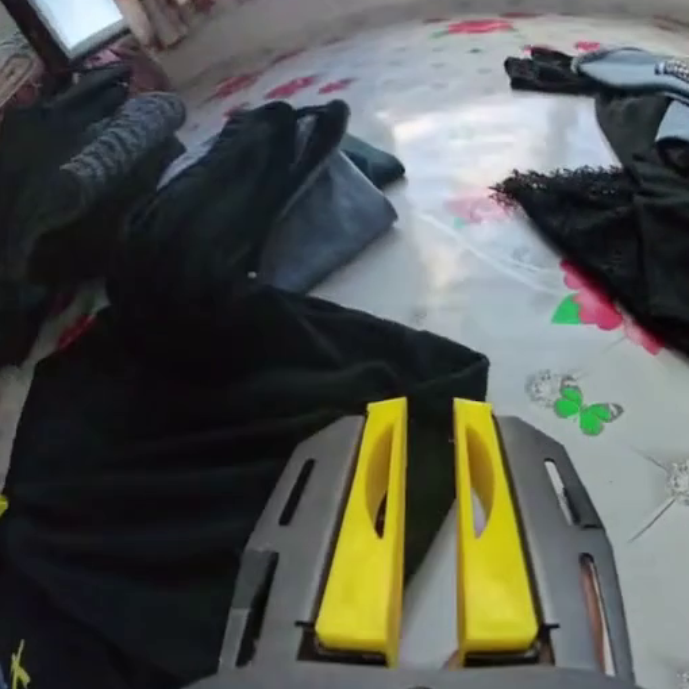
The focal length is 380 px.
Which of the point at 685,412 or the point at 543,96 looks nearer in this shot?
the point at 685,412

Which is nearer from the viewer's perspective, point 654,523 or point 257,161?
point 654,523

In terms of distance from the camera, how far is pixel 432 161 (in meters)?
0.505

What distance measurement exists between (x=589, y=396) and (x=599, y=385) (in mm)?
14

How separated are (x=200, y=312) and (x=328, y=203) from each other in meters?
0.183

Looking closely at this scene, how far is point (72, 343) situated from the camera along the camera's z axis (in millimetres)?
585

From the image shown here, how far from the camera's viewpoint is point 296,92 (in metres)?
0.922

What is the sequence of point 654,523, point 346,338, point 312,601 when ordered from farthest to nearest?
point 346,338 → point 654,523 → point 312,601

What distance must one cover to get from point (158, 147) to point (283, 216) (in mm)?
416

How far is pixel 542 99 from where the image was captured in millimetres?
544

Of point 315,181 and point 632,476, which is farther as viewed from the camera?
point 315,181

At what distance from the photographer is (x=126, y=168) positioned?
1.800 feet

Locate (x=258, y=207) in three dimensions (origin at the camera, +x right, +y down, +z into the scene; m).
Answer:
(-0.091, -0.143, 0.387)

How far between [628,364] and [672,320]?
0.060 meters

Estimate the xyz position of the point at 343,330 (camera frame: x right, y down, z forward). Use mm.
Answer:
(-1, -13, 350)

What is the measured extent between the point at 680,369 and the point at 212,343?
431 millimetres

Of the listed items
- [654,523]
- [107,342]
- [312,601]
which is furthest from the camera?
[107,342]

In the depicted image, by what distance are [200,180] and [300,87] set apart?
2.548 ft

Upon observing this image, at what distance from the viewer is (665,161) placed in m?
0.319

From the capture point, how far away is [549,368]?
0.919 ft

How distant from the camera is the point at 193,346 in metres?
0.380

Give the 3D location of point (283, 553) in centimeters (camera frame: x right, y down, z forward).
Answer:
(-1.4, 4.1, 6.9)

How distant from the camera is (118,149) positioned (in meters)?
0.522
